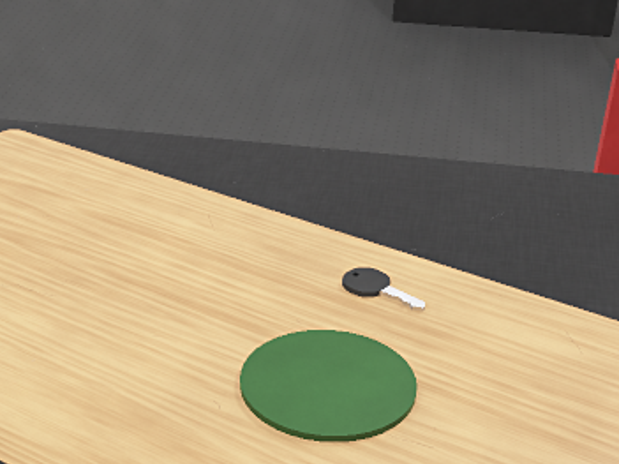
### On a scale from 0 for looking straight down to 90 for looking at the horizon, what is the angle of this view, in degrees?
60 degrees

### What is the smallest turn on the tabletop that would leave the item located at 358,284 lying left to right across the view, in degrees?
40 degrees

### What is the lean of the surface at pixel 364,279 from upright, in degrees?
89 degrees

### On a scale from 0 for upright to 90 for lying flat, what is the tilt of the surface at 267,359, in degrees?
90 degrees

